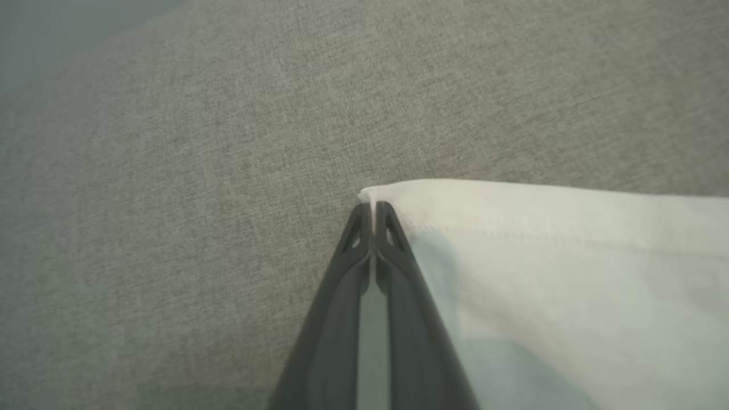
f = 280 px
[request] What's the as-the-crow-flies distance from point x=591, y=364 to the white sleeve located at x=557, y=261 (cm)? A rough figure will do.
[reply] 3 cm
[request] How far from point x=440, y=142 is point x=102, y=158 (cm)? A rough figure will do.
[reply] 14 cm
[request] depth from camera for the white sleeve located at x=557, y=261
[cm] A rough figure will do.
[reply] 8 cm
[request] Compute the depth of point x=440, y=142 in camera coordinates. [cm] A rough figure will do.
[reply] 10 cm
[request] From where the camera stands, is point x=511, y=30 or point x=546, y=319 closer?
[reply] Point x=546, y=319
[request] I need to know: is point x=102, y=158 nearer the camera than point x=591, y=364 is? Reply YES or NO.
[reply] NO
